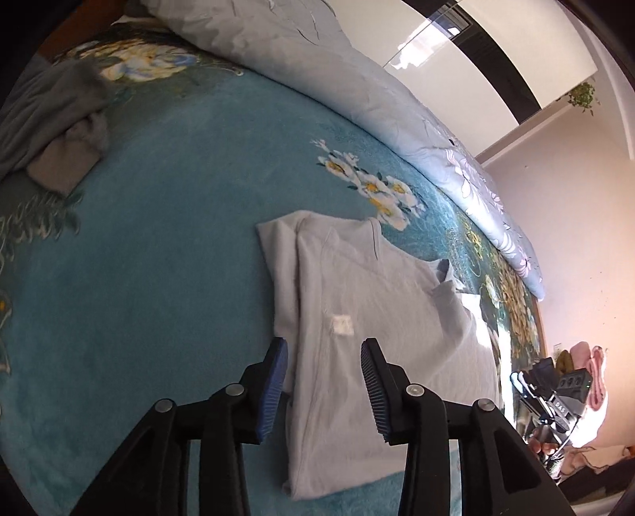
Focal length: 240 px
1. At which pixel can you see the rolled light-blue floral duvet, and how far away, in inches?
(357, 87), 15 inches
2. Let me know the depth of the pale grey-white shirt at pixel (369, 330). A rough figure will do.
8 inches.
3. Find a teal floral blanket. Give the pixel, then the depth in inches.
(151, 246), 6 inches
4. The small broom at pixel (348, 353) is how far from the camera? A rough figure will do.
I can't spot any small broom.
